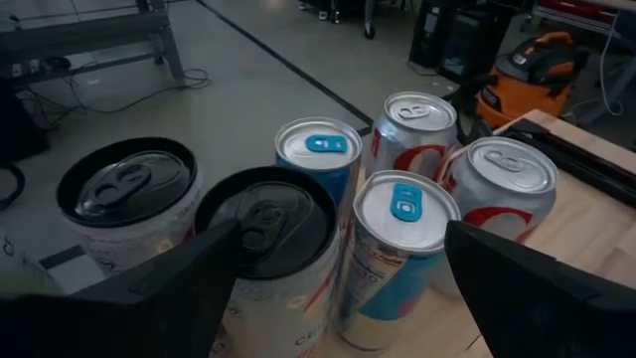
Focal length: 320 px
- Work out how the tool tip must move in its own frame to touch the silver can seen at column 413, row 128.
- 5.6cm right, 1.3cm up, 13.0cm forward.
- sideways move needed to align with the black-topped can seen at column 129, row 190?
- 8.8cm left.
- What's the planar correction from the current tool axis to the dark-lidded can seen at column 279, row 203?
- 2.6cm left, 0.3cm up.
